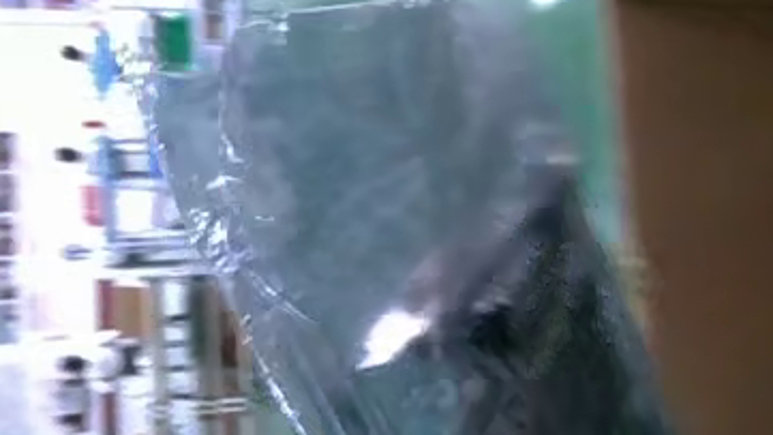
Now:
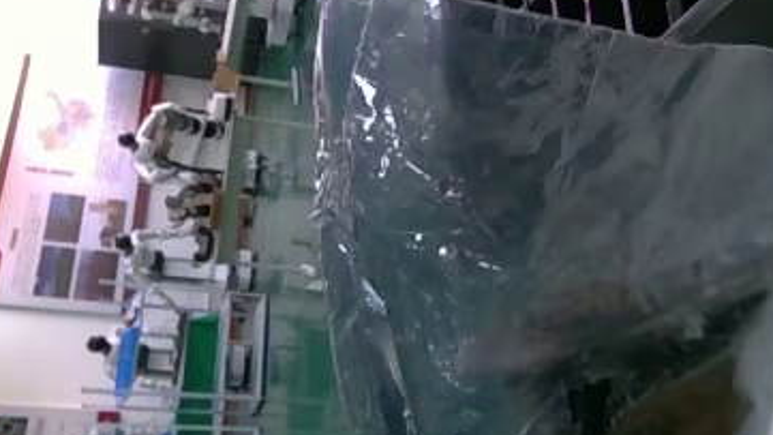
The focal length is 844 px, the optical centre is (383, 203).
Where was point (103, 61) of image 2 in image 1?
out of view
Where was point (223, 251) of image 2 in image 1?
out of view
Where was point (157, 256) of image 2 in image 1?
out of view
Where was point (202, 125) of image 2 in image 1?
out of view
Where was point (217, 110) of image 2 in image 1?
out of view
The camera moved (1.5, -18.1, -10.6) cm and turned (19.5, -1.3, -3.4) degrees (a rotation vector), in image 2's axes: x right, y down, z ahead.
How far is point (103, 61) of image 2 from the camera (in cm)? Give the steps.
Same point in image 1: out of view, so can't triangulate
Depth ≈ 783.5 cm
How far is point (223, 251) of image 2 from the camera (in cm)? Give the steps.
Same point in image 1: out of view, so can't triangulate
Depth ≈ 471.4 cm
